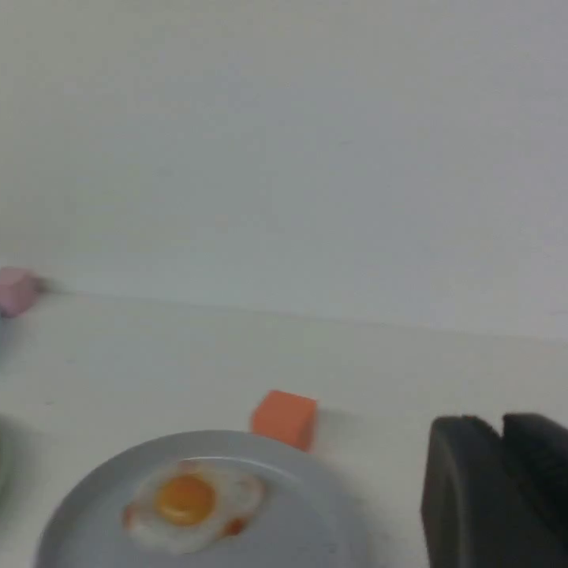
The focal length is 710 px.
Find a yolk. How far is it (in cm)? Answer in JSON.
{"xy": [184, 498], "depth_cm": 45.1}
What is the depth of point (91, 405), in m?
0.560
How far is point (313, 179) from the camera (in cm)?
59.7
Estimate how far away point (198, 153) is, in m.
0.617
